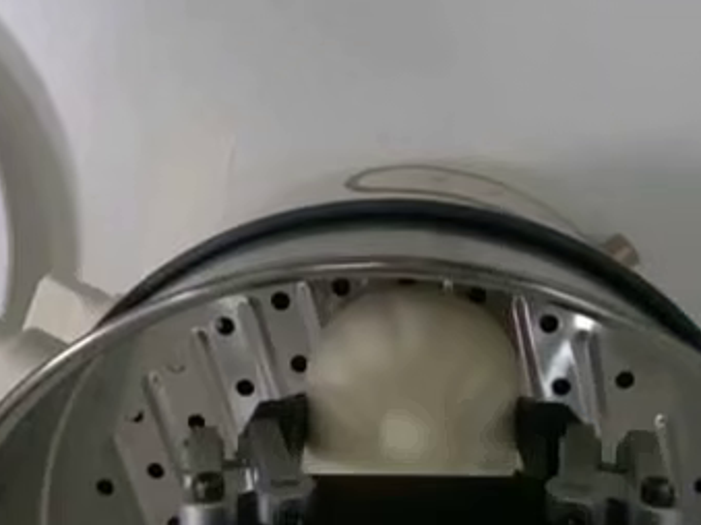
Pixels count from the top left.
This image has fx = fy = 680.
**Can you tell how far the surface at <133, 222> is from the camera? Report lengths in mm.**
396 mm

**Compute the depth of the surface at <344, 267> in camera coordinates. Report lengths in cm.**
20 cm

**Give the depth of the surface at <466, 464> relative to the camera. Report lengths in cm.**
21 cm

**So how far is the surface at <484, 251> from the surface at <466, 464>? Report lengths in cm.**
7 cm

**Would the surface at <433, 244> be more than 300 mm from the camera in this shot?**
no

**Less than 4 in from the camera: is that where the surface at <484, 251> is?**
no

